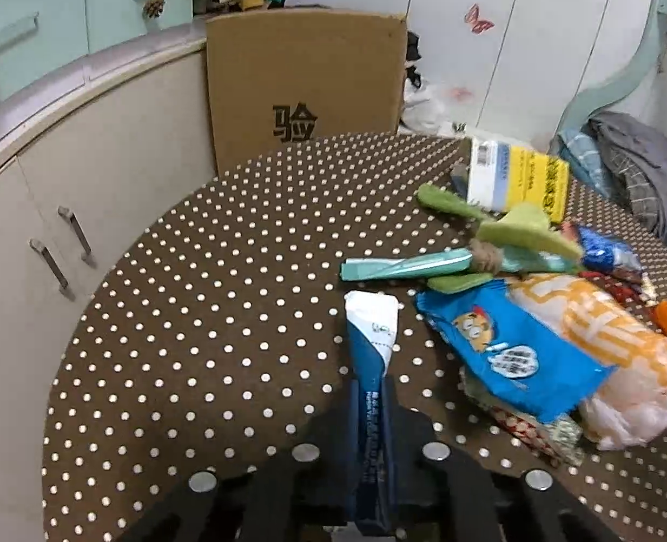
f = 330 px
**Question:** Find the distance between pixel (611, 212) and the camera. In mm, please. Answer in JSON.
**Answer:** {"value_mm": 271}

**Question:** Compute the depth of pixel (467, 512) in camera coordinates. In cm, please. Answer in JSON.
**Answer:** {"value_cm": 4.9}

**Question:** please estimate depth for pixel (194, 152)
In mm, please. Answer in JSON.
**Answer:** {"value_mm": 717}

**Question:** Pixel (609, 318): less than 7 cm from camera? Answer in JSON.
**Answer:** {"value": false}

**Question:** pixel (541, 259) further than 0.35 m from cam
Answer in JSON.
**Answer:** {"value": false}

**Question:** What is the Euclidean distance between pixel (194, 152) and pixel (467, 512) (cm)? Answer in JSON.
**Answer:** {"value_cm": 83.1}

